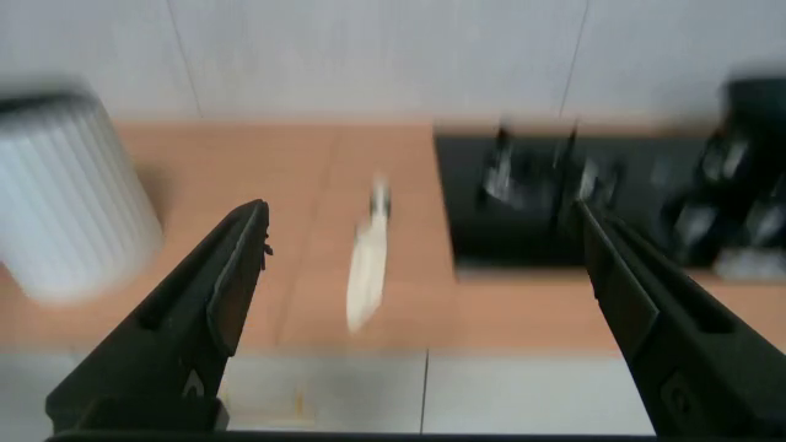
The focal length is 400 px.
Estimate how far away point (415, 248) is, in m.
0.499
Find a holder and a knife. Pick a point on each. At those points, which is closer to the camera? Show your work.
Holder: pixel (68, 195), depth ≈ 39.8 cm
Knife: pixel (366, 255), depth ≈ 46.9 cm
Compare the depths: 39.8 < 46.9
Answer: holder
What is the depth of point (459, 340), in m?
0.400
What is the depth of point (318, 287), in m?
0.447
